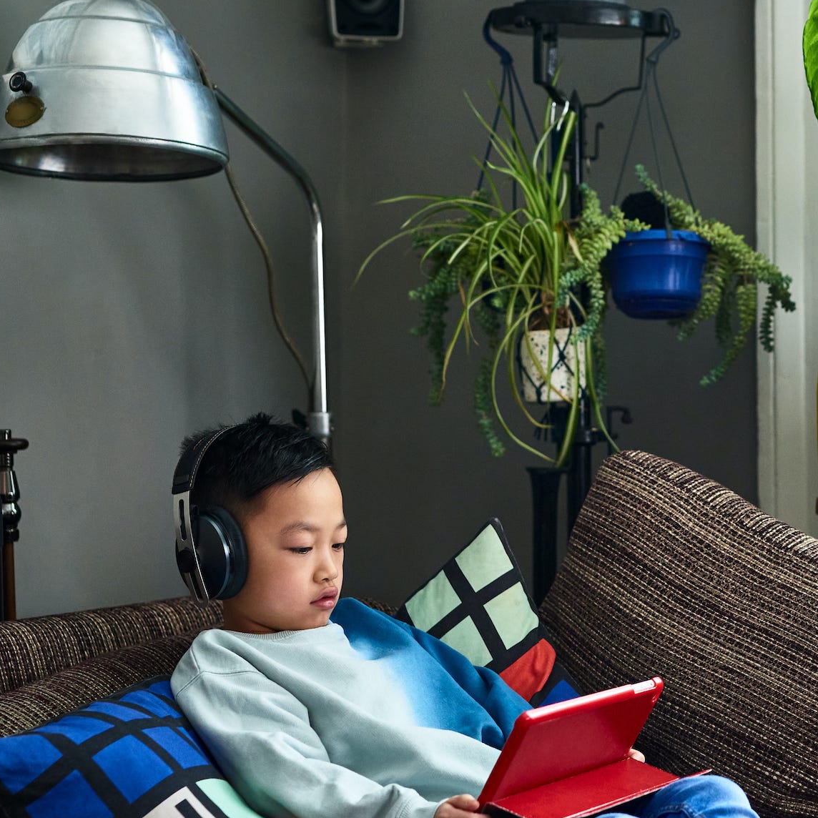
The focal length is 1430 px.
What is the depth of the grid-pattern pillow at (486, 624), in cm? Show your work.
Endpoints: (446, 562), (575, 696)
Actual span ≈ 22.6 cm
Span in pixels = √((575 − 446)² + (696 − 562)²) = 186 px
Distance from the camera = focal length × actual span ÷ span in pixels = 1430 × 22.6 ÷ 186 = 173.8 cm
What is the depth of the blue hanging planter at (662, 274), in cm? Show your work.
Endpoints: (602, 260), (706, 260)
Actual span ≈ 16.0 cm
Span in pixels = 706 − 602 = 104 px
Distance from the camera = focal length × actual span ÷ span in pixels = 1430 × 16.0 ÷ 104 = 220.0 cm
